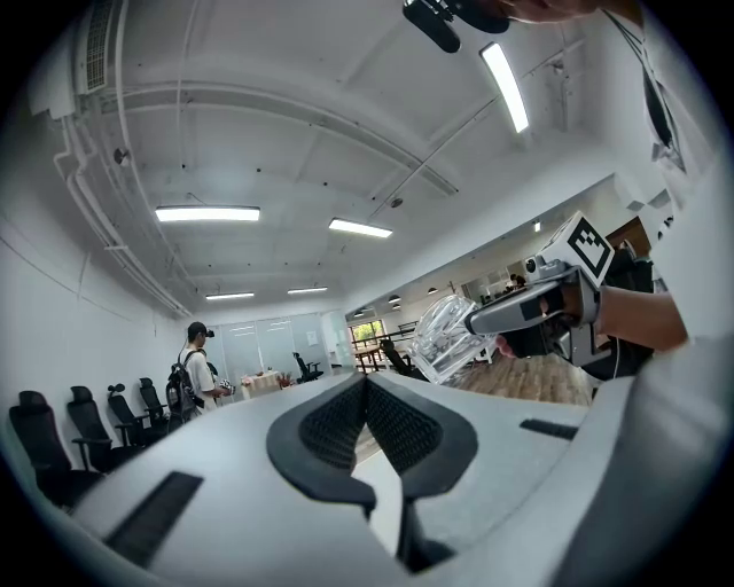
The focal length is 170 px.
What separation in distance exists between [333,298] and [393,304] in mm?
2219

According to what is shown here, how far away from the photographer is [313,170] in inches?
87.38

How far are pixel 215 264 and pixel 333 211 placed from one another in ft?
10.95

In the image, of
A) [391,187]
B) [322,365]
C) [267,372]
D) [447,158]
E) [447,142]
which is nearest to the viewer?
[447,142]

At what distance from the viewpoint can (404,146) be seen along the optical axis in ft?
6.43

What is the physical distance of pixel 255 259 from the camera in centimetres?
405.4

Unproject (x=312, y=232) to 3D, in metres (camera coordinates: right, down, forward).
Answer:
(-1.208, -1.333, 3.728)

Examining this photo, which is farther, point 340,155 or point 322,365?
point 322,365

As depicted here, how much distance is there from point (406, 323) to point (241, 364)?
5431 mm

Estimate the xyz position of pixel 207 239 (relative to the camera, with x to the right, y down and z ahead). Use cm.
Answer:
(-319.9, -104.5, 269.1)

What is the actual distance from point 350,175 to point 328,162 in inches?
18.18

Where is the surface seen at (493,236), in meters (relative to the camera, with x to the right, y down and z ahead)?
(2.359, -0.999, 2.699)

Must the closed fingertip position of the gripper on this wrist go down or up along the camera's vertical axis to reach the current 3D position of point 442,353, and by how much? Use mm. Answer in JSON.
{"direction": "down", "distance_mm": 26}

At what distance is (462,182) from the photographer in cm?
290.6

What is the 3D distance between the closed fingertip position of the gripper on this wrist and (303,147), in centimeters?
270.0

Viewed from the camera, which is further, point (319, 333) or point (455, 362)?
point (319, 333)

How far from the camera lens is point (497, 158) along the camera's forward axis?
2.32 m

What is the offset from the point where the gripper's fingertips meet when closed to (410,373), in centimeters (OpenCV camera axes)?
(59.4, 107.4, 208.3)

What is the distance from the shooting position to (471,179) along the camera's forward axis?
278.6cm

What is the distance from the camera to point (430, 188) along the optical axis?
303.3 cm

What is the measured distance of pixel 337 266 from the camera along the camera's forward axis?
19.506ft

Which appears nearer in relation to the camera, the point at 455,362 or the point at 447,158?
the point at 455,362

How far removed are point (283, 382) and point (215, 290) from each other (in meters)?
4.32

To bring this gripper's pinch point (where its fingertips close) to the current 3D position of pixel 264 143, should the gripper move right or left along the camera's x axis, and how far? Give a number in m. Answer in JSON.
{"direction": "left", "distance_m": 1.263}

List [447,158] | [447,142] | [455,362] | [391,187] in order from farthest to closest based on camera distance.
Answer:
[391,187], [447,158], [447,142], [455,362]

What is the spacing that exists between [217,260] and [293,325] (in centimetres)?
291.1

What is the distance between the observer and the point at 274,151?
5.698 feet
